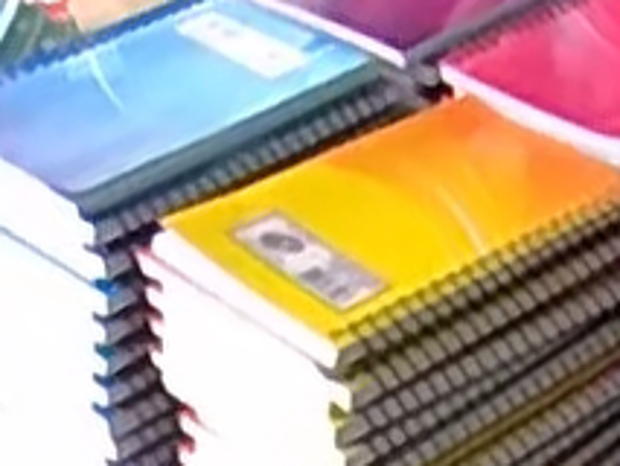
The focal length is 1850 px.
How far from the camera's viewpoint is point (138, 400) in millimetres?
589

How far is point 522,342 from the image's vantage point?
0.549 metres

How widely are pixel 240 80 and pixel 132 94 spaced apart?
3.6 centimetres

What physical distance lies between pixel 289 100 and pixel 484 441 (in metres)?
0.133

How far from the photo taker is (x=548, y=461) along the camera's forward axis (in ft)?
1.887

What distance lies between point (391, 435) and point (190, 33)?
0.605 ft

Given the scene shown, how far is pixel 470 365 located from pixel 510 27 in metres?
0.168

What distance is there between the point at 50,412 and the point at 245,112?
0.142 metres

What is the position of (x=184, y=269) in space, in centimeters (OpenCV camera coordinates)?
(-3.7, 1.1, 55.7)

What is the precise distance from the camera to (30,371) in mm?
656

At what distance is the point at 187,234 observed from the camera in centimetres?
55.8

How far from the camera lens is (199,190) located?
0.571m

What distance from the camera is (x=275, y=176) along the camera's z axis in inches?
22.67

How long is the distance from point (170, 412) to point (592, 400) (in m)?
0.133

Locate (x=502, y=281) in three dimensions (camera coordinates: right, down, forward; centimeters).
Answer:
(5.6, 1.4, 54.1)

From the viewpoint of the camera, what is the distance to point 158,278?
0.559 m

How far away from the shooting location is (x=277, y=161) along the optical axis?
593 mm

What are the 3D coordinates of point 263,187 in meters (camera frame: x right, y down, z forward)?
(-0.014, -0.014, 0.574)
